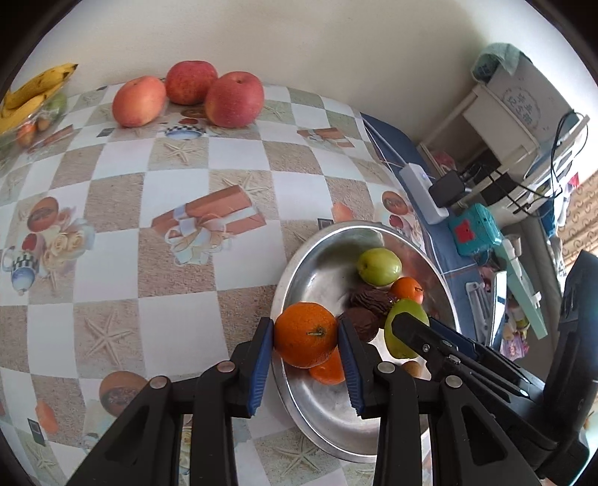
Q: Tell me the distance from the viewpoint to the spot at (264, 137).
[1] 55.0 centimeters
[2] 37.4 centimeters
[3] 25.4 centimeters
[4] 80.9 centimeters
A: [3] 25.4 centimeters
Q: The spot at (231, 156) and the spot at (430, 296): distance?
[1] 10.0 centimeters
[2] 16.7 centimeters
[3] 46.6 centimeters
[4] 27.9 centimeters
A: [4] 27.9 centimeters
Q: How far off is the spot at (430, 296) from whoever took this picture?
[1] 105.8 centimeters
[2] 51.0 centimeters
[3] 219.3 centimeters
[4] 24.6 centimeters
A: [4] 24.6 centimeters
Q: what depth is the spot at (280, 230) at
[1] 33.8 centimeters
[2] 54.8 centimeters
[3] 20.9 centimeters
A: [3] 20.9 centimeters
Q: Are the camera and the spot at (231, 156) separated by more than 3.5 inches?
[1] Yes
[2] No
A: [1] Yes
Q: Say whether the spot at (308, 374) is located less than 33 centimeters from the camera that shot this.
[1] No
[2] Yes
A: [2] Yes
